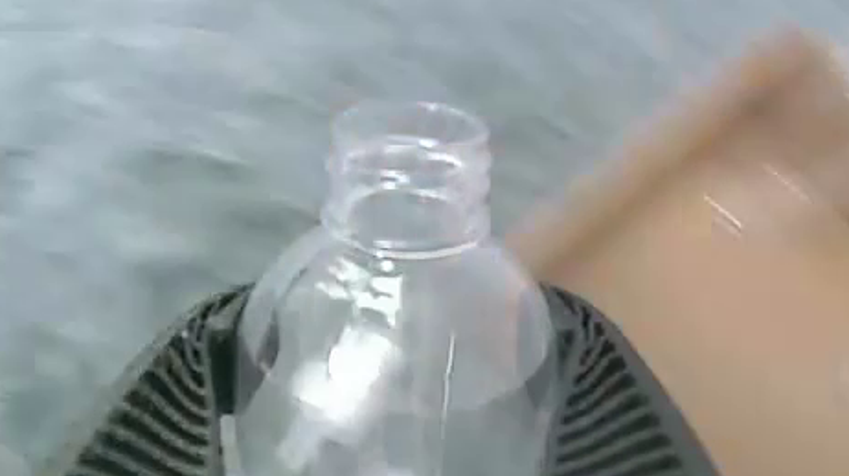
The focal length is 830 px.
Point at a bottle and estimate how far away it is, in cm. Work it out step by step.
Position in the image: (414, 403)
Edges: (239, 359), (554, 359)
Apparent size = 554 - 239 = 315 px
Real size ≈ 4.3 cm
Distance = focal length * real size / apparent size = 830 * 4.3 / 315 = 11.3 cm
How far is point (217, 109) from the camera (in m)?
0.308
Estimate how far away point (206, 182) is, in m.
0.296
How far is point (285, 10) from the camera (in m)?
0.330
